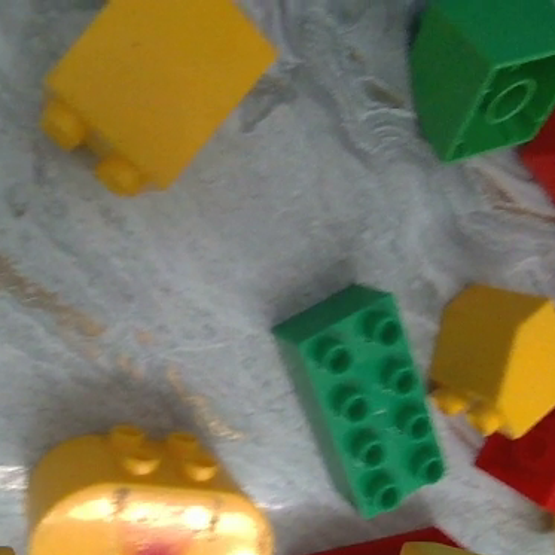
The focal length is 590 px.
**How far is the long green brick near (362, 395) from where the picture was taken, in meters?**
0.162 meters

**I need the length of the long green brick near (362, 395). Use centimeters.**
6.5 centimeters

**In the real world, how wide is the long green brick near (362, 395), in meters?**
0.034 meters

